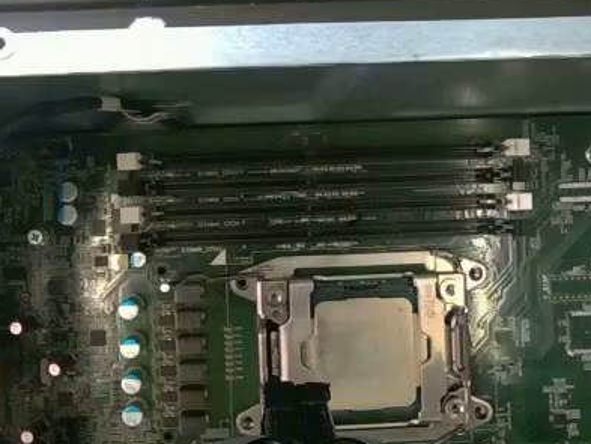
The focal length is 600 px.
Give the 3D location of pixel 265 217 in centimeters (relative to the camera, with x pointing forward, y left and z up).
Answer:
(23.9, 1.2, 0.2)

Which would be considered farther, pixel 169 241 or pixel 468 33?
pixel 169 241

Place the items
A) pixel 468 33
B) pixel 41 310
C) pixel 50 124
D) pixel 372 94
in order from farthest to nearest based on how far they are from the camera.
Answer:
pixel 41 310 → pixel 50 124 → pixel 372 94 → pixel 468 33

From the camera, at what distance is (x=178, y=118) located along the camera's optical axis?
232 mm

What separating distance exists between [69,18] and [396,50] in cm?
5.1

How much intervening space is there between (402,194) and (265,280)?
64 mm

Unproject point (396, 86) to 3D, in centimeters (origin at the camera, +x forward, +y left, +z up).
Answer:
(17.9, -3.0, 4.1)

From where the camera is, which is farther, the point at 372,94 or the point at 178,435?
the point at 178,435

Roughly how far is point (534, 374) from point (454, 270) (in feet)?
0.18

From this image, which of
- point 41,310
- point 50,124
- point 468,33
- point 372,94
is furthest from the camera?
point 41,310

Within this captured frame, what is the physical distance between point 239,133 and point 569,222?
0.456ft

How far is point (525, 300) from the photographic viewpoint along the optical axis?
0.25 m

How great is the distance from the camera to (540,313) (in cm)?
25.1

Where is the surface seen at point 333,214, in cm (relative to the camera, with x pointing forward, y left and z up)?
(24.1, -1.5, 0.3)

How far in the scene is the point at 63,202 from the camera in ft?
0.76

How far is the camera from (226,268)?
24.0 cm

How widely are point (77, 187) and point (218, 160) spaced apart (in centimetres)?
5.7

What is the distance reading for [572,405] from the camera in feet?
0.83

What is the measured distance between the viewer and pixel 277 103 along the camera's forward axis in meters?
0.22

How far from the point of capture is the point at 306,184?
0.24 meters

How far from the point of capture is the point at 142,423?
0.788ft

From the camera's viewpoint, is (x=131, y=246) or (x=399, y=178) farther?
(x=399, y=178)

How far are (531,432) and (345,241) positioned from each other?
109mm
